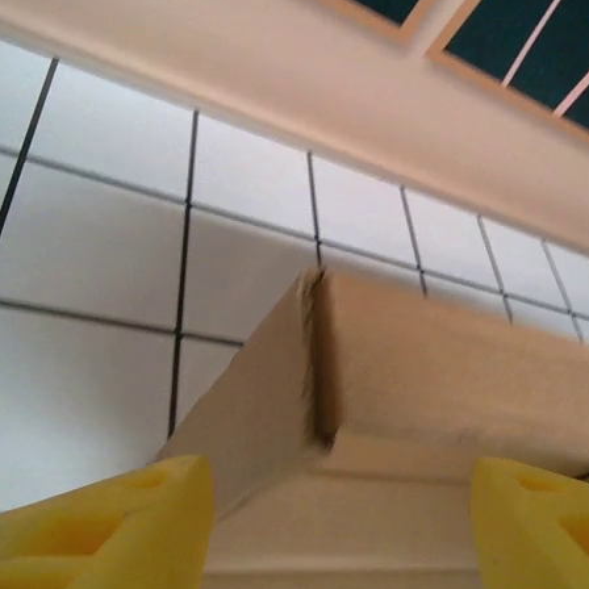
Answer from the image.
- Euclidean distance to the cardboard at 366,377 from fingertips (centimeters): 3.8
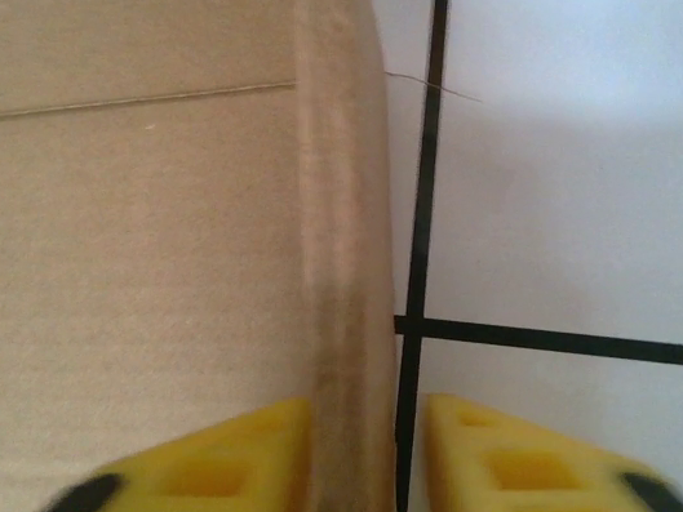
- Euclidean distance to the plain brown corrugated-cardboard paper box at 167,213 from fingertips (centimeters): 6.8
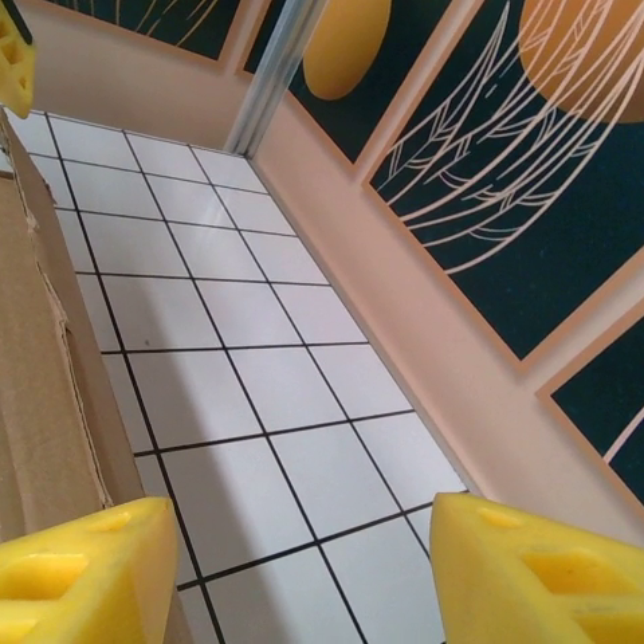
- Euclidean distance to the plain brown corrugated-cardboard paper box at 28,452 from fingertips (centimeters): 12.9
